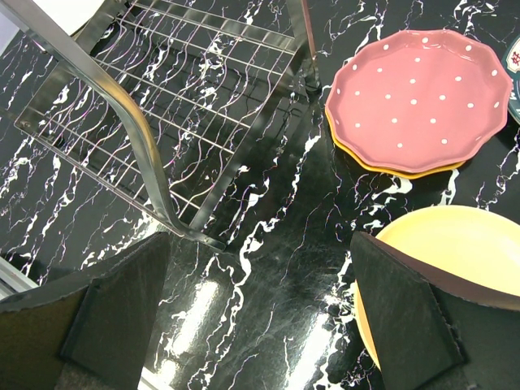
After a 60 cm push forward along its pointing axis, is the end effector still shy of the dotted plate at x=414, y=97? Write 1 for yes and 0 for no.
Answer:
0
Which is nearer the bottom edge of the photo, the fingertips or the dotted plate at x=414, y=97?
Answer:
the fingertips
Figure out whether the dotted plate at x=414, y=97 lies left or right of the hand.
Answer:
right
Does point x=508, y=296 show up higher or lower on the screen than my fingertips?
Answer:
lower
